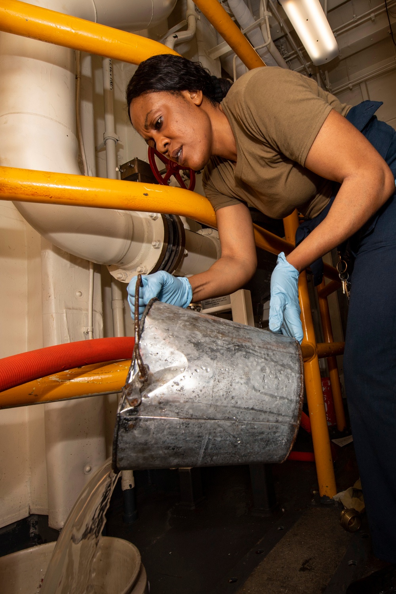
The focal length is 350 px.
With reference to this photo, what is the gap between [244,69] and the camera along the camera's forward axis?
3033 mm

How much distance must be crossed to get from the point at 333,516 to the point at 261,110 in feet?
4.79

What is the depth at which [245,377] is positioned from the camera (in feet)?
1.82

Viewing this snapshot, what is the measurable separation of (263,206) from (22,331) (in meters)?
1.22

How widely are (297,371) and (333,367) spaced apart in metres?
2.11

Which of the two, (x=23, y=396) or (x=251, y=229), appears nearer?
(x=23, y=396)

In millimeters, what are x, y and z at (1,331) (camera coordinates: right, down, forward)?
(-867, 151, 1527)

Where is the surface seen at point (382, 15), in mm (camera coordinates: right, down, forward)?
(1644, -2513, 3084)

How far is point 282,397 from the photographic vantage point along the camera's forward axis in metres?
0.58

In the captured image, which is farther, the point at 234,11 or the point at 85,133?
the point at 234,11

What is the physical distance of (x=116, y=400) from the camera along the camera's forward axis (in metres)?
1.84

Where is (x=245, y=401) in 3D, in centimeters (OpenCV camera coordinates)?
(8, 17, 55)

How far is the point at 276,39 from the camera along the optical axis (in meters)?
3.26

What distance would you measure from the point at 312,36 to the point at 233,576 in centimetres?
353

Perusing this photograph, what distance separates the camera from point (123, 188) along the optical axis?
3.11 ft

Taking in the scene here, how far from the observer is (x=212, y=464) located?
0.56 metres

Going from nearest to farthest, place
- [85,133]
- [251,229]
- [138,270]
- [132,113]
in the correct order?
[132,113]
[251,229]
[138,270]
[85,133]

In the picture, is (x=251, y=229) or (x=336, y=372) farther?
(x=336, y=372)

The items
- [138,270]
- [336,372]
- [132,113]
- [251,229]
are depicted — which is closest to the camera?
[132,113]

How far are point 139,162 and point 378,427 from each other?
5.20 ft

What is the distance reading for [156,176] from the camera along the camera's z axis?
176 centimetres

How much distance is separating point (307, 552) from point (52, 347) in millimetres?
1095

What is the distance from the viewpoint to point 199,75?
105 cm
